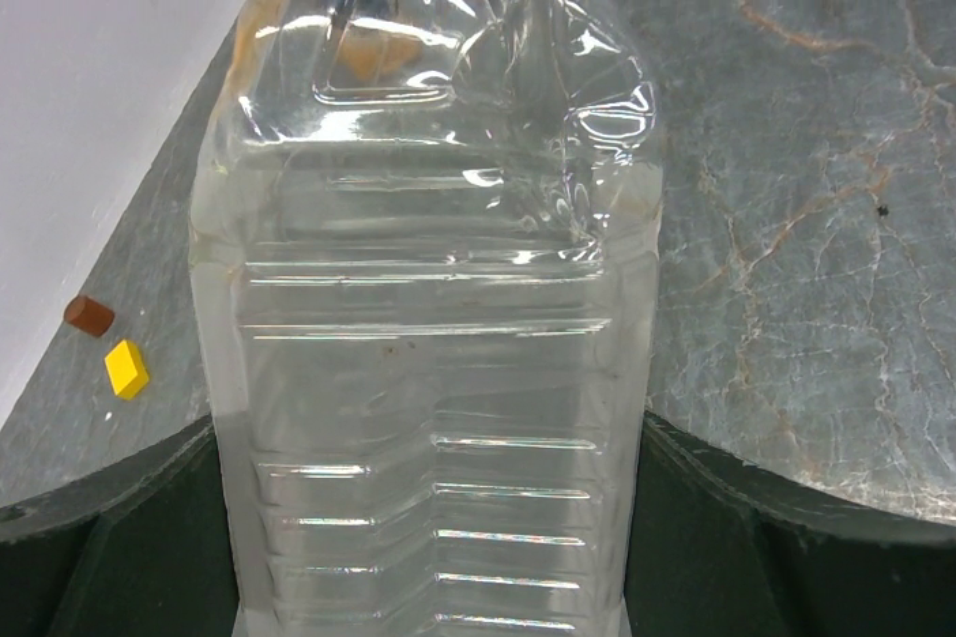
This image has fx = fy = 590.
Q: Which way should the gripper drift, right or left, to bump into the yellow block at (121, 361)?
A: Left
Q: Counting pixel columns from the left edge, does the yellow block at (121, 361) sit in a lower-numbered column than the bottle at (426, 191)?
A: Yes
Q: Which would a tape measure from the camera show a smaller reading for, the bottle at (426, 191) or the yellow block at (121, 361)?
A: The bottle
